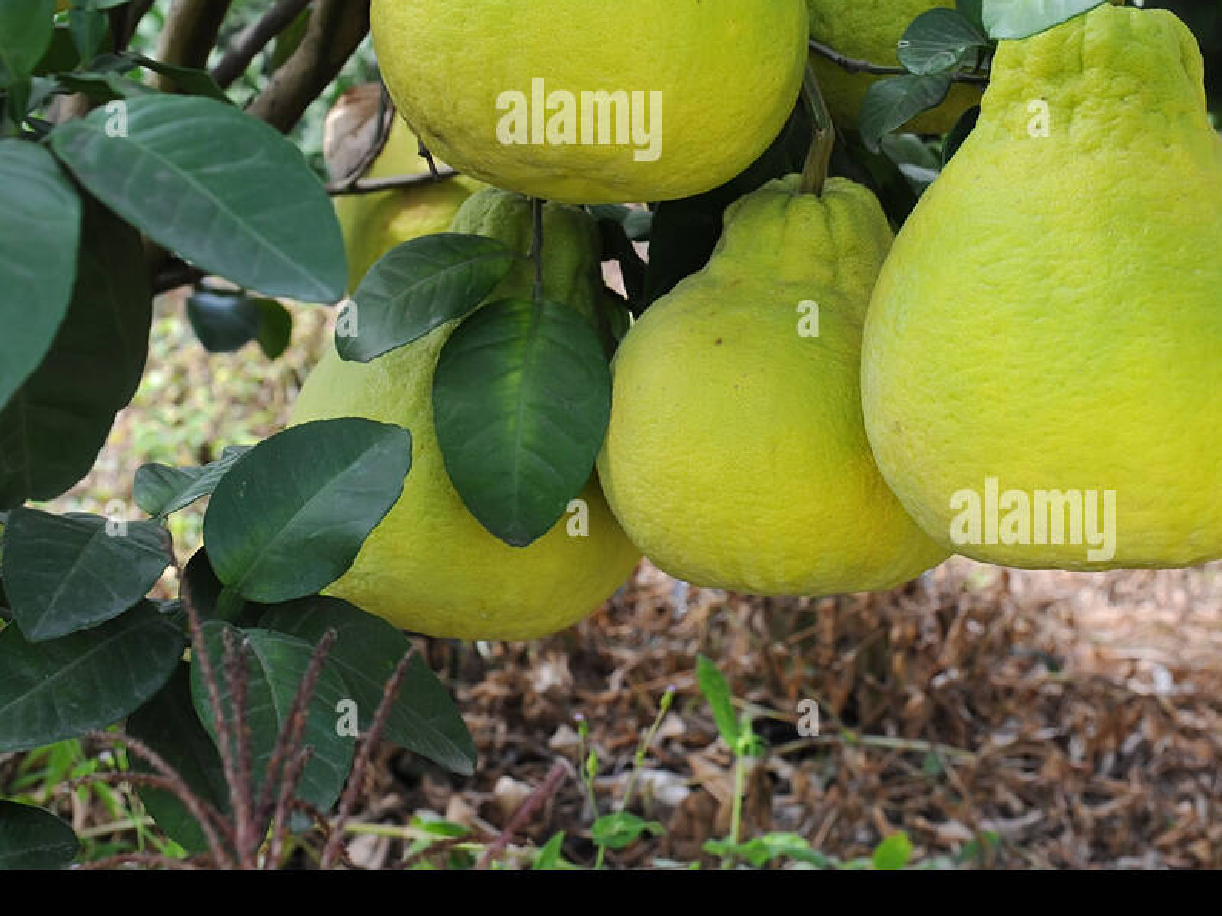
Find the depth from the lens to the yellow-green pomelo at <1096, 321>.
approximately 91.0 cm

